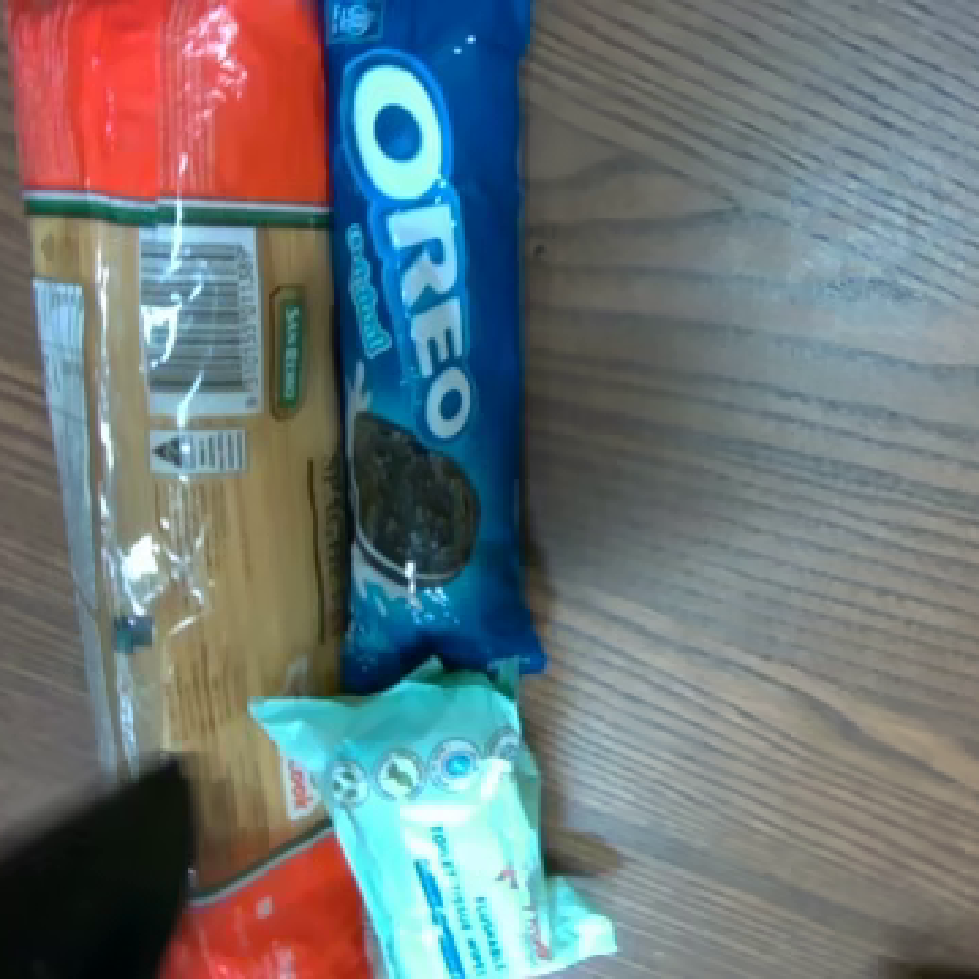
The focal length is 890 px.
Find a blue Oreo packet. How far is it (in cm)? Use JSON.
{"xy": [420, 53], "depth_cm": 19.9}
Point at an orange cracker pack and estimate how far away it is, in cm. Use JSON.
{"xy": [167, 85], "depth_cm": 19.1}
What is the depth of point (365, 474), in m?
0.23
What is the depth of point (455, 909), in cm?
25.2
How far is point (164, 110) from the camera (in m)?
0.19
